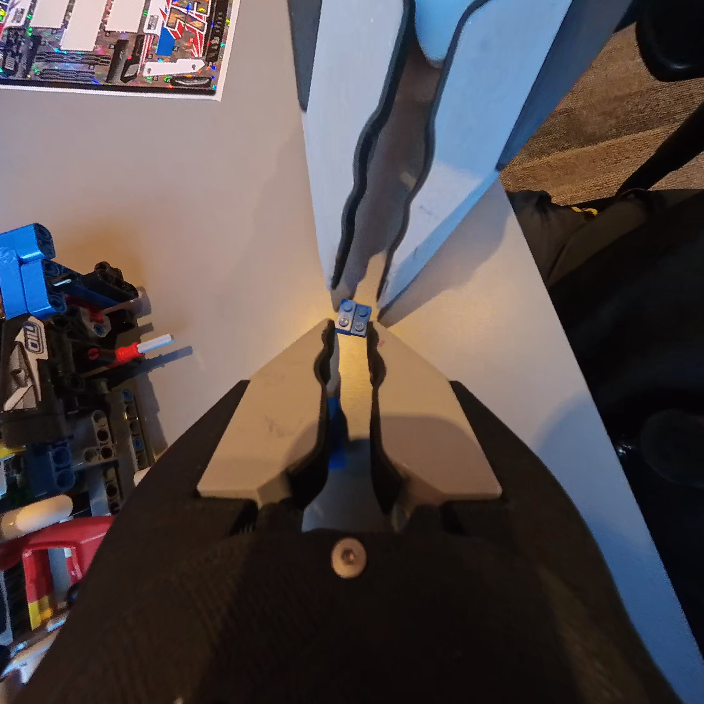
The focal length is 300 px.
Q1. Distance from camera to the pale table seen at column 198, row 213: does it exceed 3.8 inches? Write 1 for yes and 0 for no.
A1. 1

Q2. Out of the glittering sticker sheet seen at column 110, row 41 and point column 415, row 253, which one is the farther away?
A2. The glittering sticker sheet seen at column 110, row 41, by depth.

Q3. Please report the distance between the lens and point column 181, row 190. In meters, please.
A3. Close to 0.170 meters.

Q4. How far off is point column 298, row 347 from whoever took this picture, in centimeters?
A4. Its depth is about 11.0 centimeters.

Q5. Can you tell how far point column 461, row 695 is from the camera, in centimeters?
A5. That's 3.7 centimeters.

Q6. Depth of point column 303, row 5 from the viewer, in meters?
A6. That's 0.087 meters.

